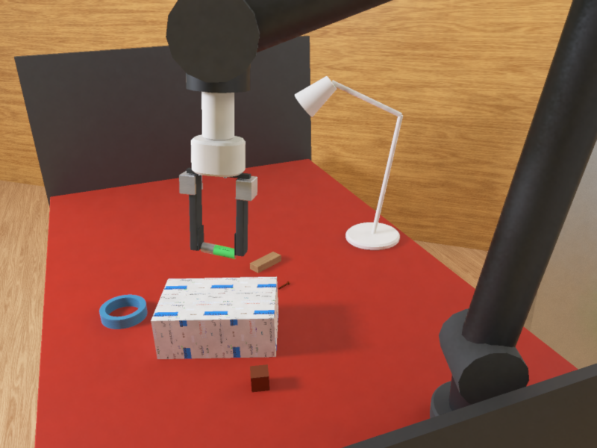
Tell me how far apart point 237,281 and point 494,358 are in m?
0.567

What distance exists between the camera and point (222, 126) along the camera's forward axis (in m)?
0.700

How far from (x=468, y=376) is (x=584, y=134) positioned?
37.6cm

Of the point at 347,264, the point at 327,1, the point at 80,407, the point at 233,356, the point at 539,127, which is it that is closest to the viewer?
the point at 327,1

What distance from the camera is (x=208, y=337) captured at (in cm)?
107.4

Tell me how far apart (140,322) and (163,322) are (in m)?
0.180

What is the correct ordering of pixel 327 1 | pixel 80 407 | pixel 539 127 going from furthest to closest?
pixel 80 407 → pixel 539 127 → pixel 327 1

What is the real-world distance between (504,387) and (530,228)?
0.837 feet

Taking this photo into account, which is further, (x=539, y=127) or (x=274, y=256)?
(x=274, y=256)

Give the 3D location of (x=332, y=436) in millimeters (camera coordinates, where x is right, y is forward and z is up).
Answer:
(56, 909, -350)

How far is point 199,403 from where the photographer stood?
3.230 ft

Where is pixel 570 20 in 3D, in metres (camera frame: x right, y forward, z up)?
(0.324, 0.658, 0.243)

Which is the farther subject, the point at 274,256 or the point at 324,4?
the point at 274,256

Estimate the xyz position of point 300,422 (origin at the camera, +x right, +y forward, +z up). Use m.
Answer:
(0.003, 0.939, -0.337)

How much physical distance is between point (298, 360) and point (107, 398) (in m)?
0.359

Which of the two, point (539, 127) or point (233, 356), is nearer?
point (539, 127)

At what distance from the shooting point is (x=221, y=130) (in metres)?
0.701

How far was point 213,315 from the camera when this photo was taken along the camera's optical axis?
1.068 m

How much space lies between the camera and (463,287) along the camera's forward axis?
1312mm

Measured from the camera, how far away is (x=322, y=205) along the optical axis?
177.0 cm

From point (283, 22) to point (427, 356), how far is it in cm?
71.9

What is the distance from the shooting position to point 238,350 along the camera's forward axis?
1088 mm

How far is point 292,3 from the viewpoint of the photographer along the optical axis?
0.626 m
